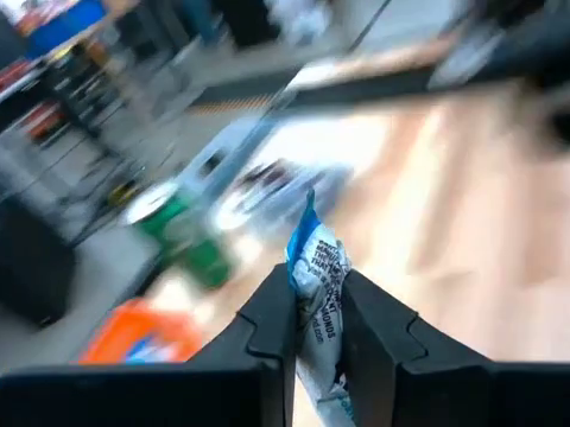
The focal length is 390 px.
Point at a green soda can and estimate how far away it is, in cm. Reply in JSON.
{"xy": [160, 212], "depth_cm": 36.6}
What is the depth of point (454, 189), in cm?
38.3
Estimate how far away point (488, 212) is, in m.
0.343
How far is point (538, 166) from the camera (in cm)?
35.4
